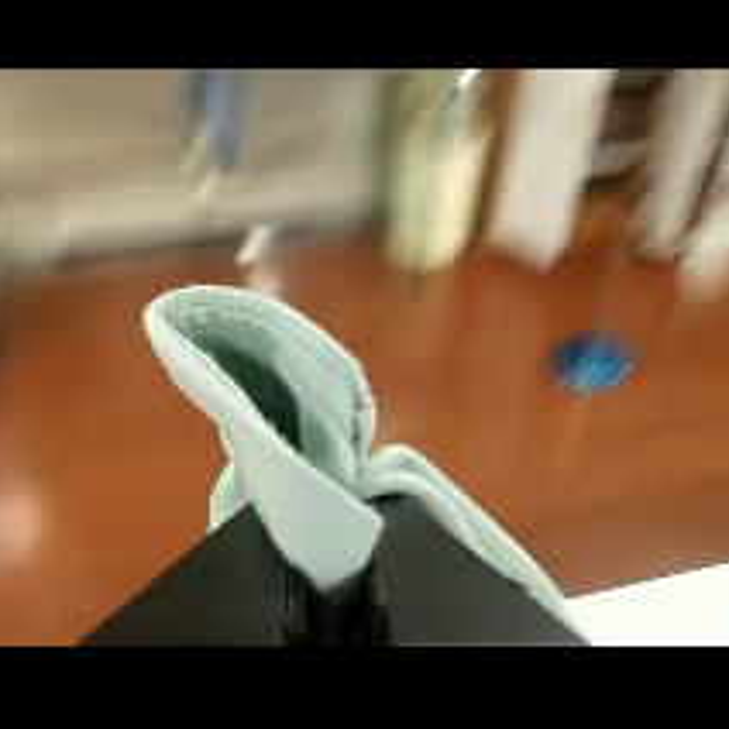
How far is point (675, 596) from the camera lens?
0.909 metres

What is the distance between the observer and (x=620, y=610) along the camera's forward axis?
0.891 meters

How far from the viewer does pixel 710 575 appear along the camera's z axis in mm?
934

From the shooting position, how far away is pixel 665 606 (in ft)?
2.946
